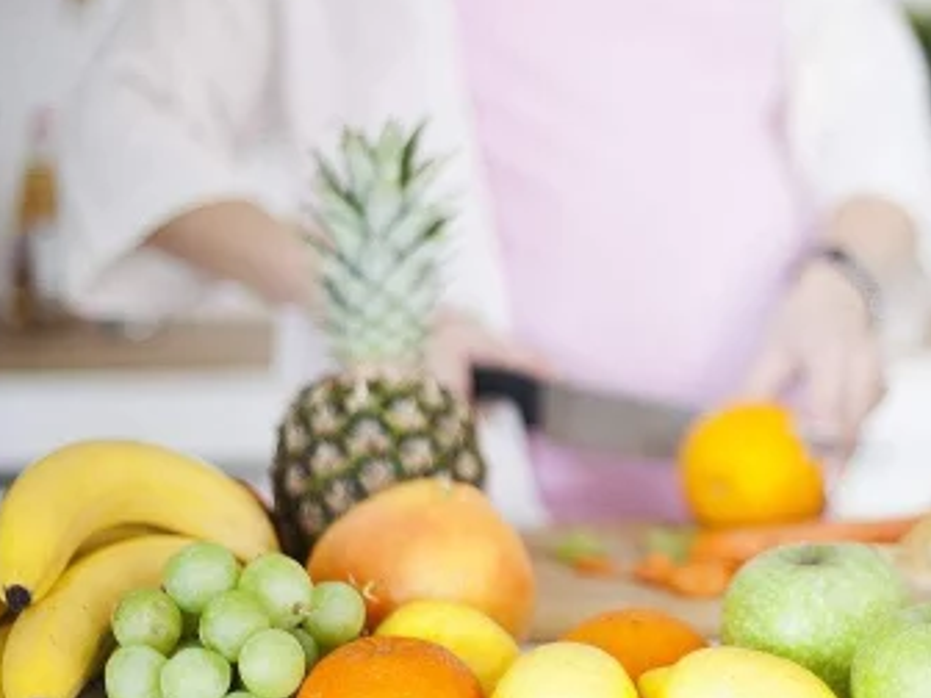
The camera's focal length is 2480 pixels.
the pineapple at (372, 347) distance from the green grape bunch at (225, 668): 0.31 m
the kitchen knife at (594, 414) measured width: 0.04 m
the kitchen knife at (594, 414) ↔ the banana bunch at (70, 574) distance: 0.63 m
nearest to cam (the kitchen knife at (594, 414)|the carrot piece at (796, 533)): the carrot piece
the carrot piece at (796, 533) / the yellow banana at (114, 502) distance: 0.43 m
